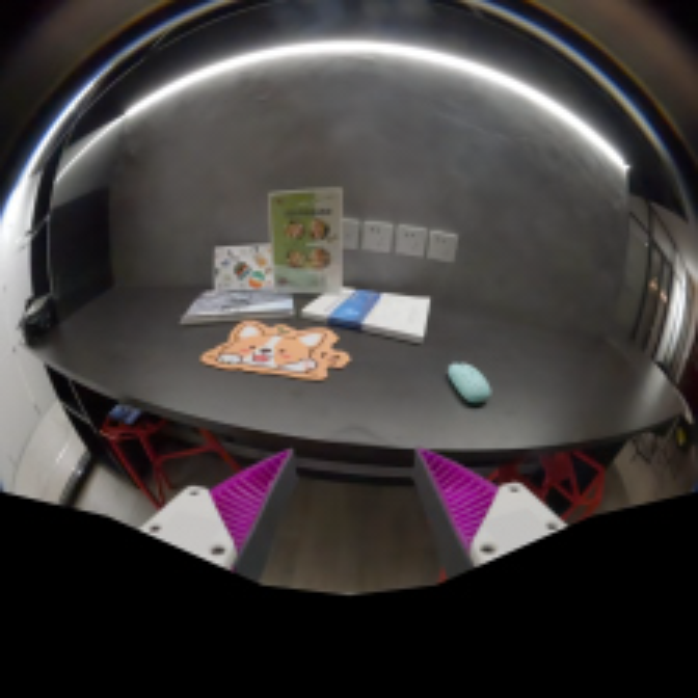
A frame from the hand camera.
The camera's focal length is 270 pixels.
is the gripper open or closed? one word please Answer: open
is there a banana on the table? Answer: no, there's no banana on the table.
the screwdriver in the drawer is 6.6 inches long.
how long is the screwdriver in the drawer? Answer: 6.6 inches
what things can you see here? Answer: a mouse, a corgi mat, papers, a green sign, wall sockets, a table and red stools
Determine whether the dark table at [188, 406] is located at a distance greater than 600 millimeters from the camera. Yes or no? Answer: no
